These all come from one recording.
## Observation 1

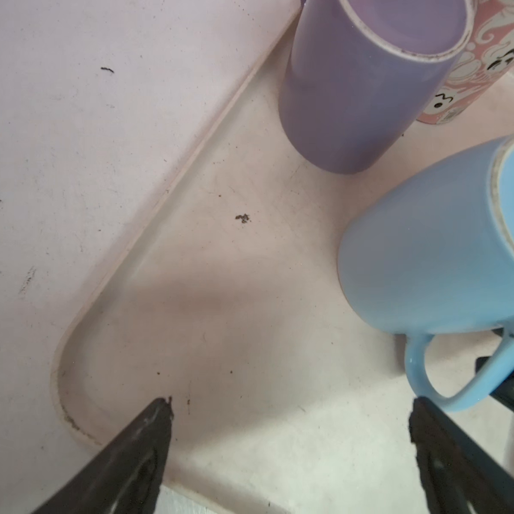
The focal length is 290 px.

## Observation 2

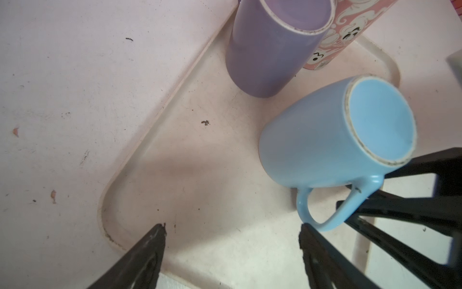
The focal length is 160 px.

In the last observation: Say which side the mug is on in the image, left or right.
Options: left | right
right
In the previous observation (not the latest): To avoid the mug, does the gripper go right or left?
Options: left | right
left
